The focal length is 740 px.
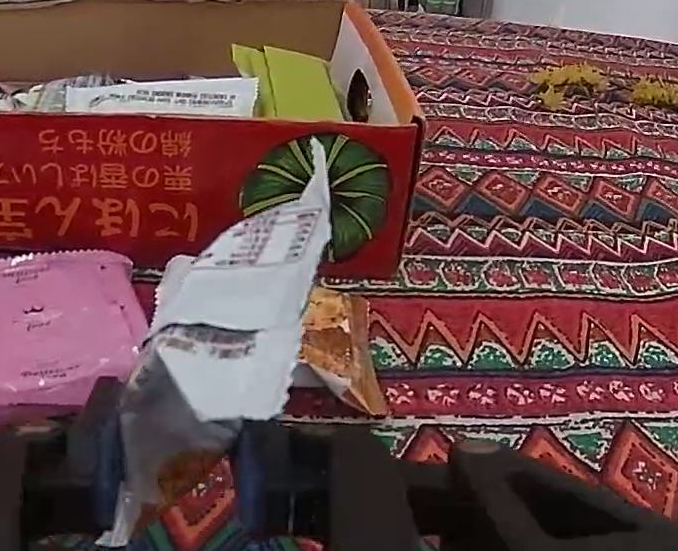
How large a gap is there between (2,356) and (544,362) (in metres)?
0.193

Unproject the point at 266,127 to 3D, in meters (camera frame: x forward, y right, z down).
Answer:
(0.268, -0.026, -0.054)

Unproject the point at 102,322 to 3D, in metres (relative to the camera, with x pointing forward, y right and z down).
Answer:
(0.232, -0.076, 0.016)

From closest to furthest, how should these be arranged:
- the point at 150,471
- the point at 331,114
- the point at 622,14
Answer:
the point at 150,471, the point at 331,114, the point at 622,14

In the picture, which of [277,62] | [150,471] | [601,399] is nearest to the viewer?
[150,471]

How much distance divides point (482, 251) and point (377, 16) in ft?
1.602

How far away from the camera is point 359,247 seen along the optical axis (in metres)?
0.303

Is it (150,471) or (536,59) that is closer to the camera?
(150,471)

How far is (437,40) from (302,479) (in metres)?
0.647

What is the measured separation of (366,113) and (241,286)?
27.3cm

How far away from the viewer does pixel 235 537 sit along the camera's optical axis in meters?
0.194

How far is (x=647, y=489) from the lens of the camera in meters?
0.221

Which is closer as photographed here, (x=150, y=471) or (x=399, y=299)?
(x=150, y=471)

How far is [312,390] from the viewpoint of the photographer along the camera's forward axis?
0.248 metres

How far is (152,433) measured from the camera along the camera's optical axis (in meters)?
0.116

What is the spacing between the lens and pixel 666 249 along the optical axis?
0.361 meters

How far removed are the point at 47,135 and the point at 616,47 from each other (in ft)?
2.229

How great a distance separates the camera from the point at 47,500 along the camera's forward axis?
0.084 meters

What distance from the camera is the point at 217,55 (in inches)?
18.55

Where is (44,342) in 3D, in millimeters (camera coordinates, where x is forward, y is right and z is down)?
(220, -91, 22)

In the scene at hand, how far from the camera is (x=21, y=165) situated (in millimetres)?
266

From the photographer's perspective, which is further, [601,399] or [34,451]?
[601,399]

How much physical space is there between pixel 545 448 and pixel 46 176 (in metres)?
0.209
